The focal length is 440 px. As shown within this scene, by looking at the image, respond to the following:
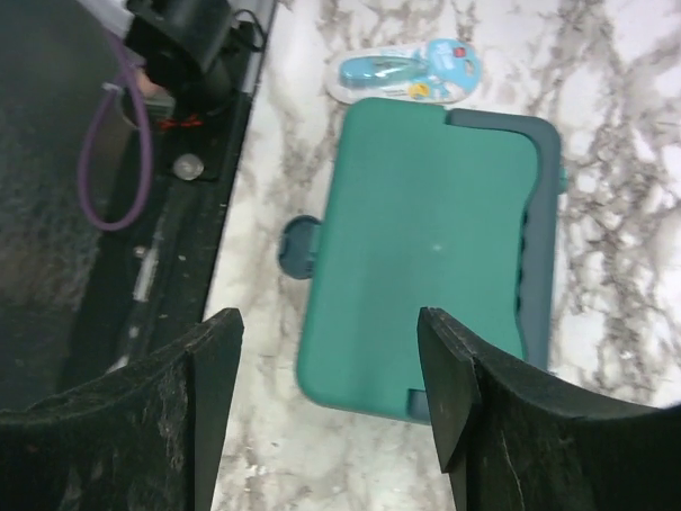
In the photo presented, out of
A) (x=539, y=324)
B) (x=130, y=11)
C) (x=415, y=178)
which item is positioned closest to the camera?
(x=539, y=324)

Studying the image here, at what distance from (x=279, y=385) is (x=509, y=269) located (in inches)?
9.49

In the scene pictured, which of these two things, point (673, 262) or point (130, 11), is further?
point (673, 262)

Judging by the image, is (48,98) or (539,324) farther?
(48,98)

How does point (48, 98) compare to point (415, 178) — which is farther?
point (48, 98)

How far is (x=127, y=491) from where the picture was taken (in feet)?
0.229

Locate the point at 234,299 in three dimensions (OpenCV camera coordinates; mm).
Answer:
(-103, 44, 435)

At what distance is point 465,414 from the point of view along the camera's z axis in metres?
0.093

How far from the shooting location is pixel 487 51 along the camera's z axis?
0.488m

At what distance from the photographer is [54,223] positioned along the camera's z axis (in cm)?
46.6

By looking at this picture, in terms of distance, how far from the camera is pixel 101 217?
18.23 inches

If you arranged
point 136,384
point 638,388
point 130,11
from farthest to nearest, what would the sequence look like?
point 638,388, point 130,11, point 136,384

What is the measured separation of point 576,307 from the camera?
40.9 centimetres

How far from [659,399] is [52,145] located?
0.660 meters

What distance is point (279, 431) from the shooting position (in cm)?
40.0

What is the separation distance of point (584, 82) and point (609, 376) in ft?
1.006

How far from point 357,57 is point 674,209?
0.357 meters

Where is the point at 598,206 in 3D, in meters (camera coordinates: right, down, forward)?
(0.257, -0.049, 0.433)

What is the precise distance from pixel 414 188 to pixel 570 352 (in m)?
0.238

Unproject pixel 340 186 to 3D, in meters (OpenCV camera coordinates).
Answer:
(0.000, -0.046, 0.294)

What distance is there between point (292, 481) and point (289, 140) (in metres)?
0.335

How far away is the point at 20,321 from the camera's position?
1.443 ft

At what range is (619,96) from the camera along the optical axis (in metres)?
0.462
